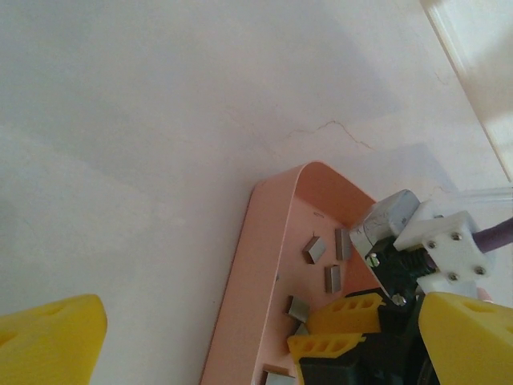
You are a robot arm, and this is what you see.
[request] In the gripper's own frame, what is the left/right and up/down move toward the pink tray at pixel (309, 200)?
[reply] 3.6 centimetres to the right, then 3.4 centimetres down.
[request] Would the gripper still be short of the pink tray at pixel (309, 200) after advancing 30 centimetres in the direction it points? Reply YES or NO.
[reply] NO.
